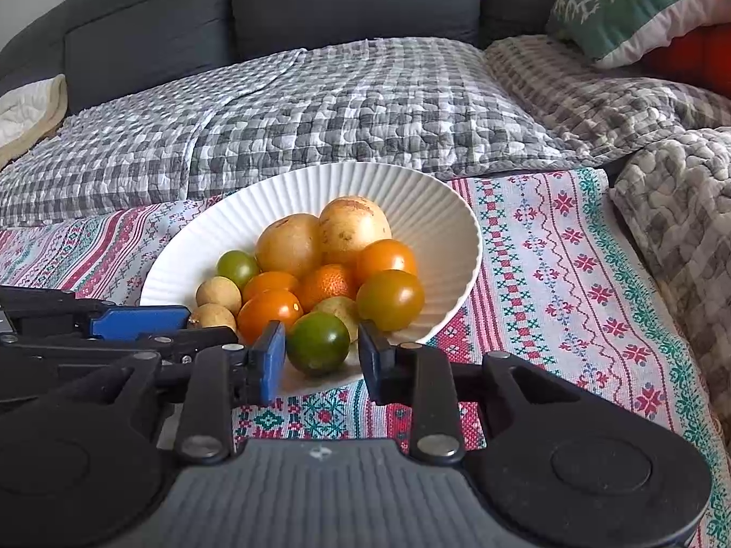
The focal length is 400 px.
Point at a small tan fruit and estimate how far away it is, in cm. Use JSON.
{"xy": [207, 316], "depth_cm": 19.9}
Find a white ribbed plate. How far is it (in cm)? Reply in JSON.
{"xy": [428, 216], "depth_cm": 25.4}
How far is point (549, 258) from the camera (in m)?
0.23
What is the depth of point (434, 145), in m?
0.33
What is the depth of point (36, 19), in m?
1.09
